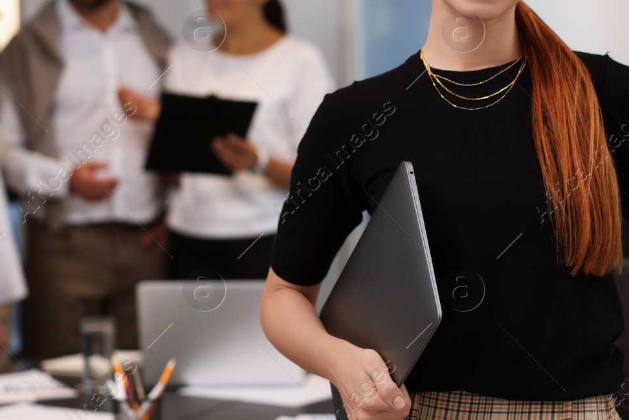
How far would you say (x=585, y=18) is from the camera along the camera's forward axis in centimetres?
388

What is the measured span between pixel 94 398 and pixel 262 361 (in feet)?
1.25

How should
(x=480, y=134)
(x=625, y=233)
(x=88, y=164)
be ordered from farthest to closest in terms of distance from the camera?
1. (x=88, y=164)
2. (x=625, y=233)
3. (x=480, y=134)

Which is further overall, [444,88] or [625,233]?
[625,233]

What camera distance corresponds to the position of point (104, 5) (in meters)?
3.71

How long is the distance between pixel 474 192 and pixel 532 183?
6 cm

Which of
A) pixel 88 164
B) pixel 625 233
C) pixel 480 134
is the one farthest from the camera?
pixel 88 164

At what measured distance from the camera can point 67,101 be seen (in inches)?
143

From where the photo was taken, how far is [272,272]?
117 cm

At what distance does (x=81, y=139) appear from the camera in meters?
3.66

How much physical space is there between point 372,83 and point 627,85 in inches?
11.5

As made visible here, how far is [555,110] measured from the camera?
1.01 metres

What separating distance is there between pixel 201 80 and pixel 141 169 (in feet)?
1.37

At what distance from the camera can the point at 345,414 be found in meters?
1.06

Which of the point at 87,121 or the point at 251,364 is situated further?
the point at 87,121

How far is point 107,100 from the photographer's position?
365 cm

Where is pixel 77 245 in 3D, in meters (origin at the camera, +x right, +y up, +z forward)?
(-0.92, -0.14, 3.64)

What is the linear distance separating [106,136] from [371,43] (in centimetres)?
141

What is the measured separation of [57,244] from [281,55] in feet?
3.75

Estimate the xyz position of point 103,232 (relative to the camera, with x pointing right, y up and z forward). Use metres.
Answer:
(-0.82, -0.09, 3.65)

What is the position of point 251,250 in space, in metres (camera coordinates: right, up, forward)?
(-0.24, -0.15, 3.49)

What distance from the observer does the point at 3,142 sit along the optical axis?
351 cm

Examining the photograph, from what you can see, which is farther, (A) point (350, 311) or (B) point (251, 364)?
(B) point (251, 364)
